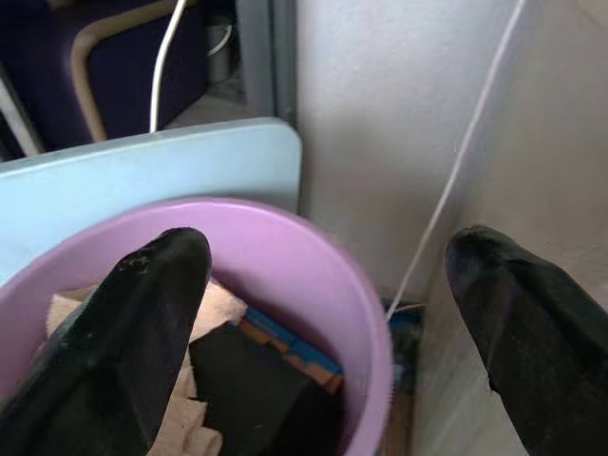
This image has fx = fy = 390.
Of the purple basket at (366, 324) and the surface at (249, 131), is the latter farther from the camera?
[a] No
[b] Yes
b
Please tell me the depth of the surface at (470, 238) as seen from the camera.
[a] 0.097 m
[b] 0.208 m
a
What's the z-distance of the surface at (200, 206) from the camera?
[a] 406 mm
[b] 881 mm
a
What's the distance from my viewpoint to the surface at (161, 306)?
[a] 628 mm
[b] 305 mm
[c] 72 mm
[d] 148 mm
c
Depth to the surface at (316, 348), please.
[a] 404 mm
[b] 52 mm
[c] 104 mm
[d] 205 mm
a
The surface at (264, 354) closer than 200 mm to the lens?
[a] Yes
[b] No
b
